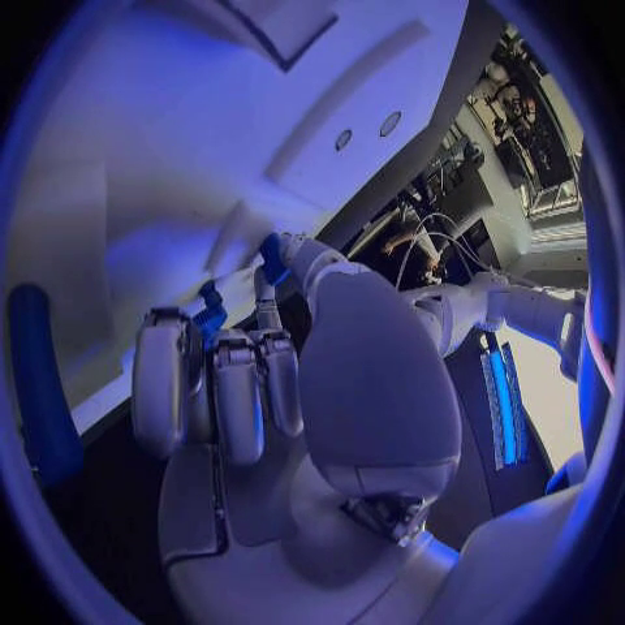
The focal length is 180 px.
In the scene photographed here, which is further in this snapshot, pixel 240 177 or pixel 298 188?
pixel 298 188

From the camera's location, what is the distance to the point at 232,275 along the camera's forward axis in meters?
0.145

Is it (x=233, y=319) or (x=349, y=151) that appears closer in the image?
(x=349, y=151)

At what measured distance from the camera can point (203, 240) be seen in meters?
0.084

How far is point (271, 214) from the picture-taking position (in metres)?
0.108

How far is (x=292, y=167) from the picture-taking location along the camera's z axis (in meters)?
0.079

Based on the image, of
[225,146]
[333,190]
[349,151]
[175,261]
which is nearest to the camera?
[225,146]

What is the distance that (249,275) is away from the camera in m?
0.176

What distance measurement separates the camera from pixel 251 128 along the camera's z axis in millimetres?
53

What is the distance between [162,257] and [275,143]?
69 mm

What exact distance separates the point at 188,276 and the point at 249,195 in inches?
2.22

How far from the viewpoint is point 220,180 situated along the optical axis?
6.3cm

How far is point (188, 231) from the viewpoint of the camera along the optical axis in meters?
0.070

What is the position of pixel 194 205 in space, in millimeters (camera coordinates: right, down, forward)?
(-50, -38, 62)

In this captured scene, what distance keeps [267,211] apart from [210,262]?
45 millimetres

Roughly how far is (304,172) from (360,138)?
4.5 centimetres

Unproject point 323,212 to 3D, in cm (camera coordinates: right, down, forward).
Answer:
(1.7, -8.2, 17.0)

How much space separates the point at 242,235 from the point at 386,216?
1499 millimetres

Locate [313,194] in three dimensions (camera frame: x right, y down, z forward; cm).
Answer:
(0.4, -7.0, 11.9)

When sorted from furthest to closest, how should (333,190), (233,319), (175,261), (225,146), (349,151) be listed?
(233,319)
(333,190)
(349,151)
(175,261)
(225,146)

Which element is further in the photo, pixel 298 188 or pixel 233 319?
pixel 233 319

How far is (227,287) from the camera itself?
156mm
